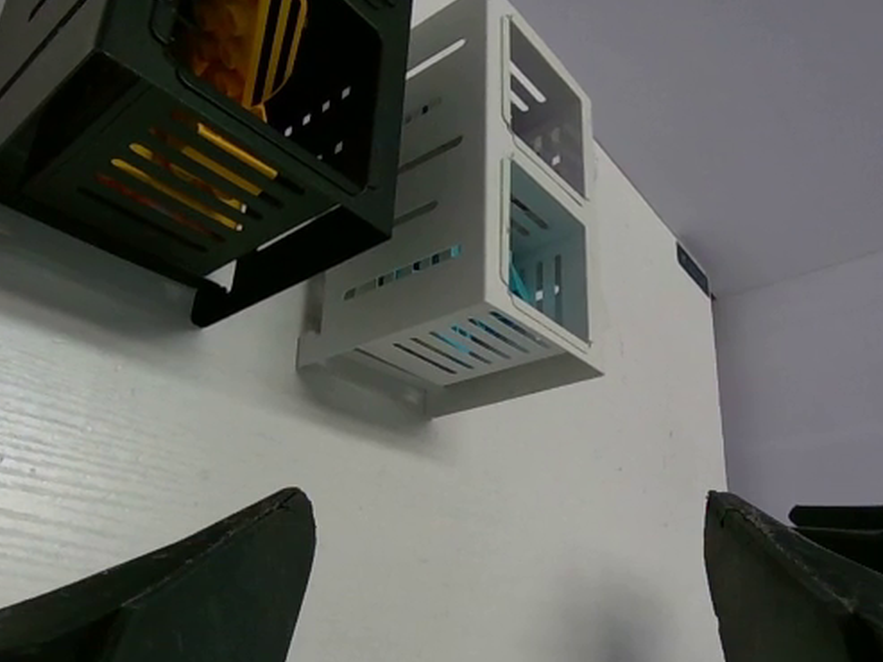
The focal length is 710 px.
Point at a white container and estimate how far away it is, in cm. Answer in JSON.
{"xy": [470, 308], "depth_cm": 31.6}
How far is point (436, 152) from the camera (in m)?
0.35
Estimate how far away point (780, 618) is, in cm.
10.2
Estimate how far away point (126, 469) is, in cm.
29.5
